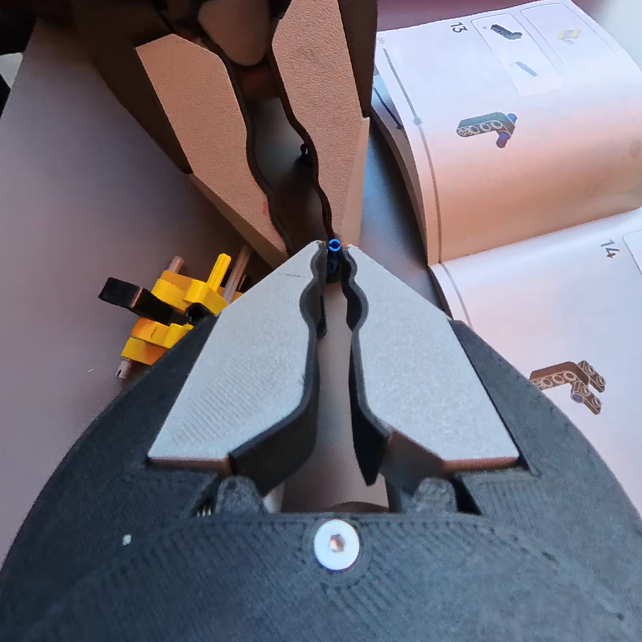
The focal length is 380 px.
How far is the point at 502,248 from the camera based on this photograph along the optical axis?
16.4 cm

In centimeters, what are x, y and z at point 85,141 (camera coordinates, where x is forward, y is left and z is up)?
(20.7, 12.9, 10.1)

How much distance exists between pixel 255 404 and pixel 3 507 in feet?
0.488

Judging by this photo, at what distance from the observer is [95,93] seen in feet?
0.708

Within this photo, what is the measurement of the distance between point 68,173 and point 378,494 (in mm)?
218

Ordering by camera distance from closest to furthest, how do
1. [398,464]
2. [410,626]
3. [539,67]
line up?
[410,626], [398,464], [539,67]

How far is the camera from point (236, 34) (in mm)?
133

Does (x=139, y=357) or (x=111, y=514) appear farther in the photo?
(x=139, y=357)

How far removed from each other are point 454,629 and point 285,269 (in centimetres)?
8.9

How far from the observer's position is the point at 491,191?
14.7 centimetres

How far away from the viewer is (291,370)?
8.2 centimetres

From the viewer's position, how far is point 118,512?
6.1 cm

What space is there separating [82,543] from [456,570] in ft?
0.166

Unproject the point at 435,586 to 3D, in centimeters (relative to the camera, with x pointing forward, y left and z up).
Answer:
(4.9, -1.4, -3.2)

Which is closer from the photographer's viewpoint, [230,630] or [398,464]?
[230,630]

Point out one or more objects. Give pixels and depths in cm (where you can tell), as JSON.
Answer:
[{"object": "open instruction booklet", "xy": [544, 197], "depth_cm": 15.1}, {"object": "small blue pin", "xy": [334, 245]}]

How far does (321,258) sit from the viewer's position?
12.4cm

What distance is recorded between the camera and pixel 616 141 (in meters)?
0.141
